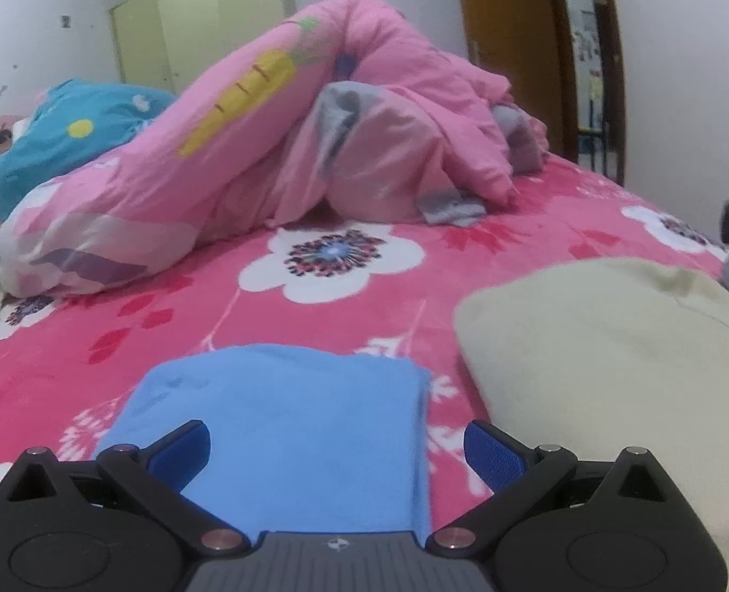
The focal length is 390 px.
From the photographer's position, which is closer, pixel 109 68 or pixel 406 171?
pixel 406 171

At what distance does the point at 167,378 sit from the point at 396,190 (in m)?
0.40

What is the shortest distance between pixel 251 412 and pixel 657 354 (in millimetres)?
248

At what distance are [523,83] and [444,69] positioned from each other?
1.80 metres

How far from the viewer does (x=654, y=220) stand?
522 millimetres

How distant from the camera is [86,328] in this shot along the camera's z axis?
44.2 centimetres

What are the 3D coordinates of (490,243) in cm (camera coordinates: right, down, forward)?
(16.2, -6.8, 49.4)

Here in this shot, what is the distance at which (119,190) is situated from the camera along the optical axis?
17.67 inches

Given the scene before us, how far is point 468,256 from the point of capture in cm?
46.8

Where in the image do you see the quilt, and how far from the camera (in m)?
[316,149], 0.561 m

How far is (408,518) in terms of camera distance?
171 millimetres

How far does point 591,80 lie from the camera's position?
2484 millimetres

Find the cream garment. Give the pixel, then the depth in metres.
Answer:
[609, 367], 0.161 metres

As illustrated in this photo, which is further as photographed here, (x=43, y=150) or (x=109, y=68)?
(x=109, y=68)

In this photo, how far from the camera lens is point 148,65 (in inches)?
69.89

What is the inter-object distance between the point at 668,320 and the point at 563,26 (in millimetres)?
2736

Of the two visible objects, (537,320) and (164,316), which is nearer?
(537,320)

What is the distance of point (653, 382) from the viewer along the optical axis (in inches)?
5.80

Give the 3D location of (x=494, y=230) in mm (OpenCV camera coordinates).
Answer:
(180, -93, 530)
